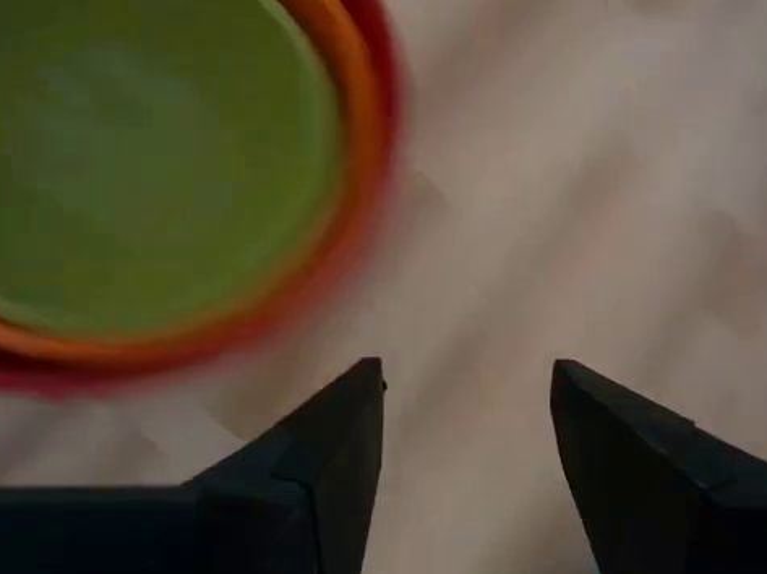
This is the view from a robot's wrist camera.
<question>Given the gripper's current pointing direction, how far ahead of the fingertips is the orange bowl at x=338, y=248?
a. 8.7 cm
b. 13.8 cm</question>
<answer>b</answer>
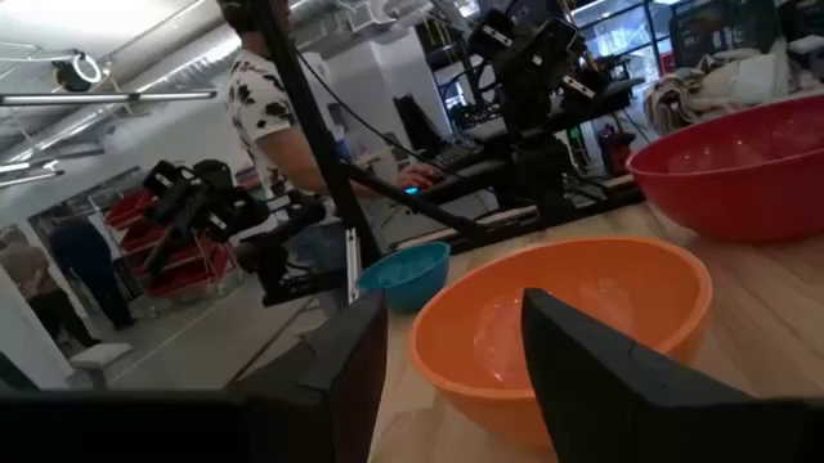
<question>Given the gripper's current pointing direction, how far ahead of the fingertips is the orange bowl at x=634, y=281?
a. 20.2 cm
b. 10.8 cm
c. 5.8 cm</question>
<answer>a</answer>
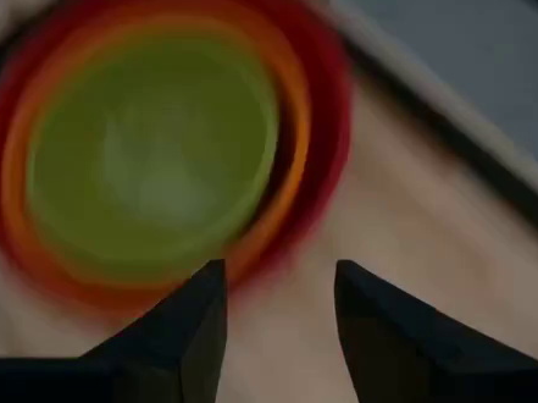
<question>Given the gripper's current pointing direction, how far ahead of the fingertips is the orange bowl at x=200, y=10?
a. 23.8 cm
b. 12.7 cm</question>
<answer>a</answer>
